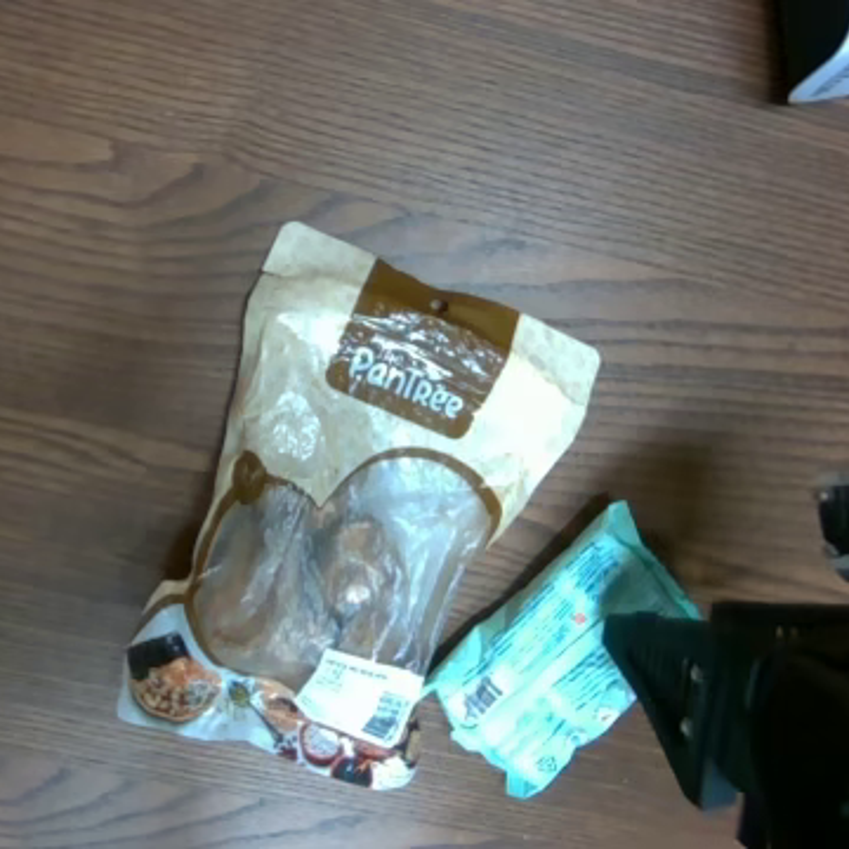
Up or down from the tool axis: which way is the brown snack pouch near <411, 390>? down
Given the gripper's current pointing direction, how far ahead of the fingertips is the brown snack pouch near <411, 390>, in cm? 23.5 cm
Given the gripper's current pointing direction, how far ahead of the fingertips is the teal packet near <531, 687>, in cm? 18.7 cm
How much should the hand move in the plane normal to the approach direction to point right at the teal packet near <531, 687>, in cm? 8.8 cm to the right and 18.5 cm down
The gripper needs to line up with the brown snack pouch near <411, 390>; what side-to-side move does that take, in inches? 1.3 in to the right
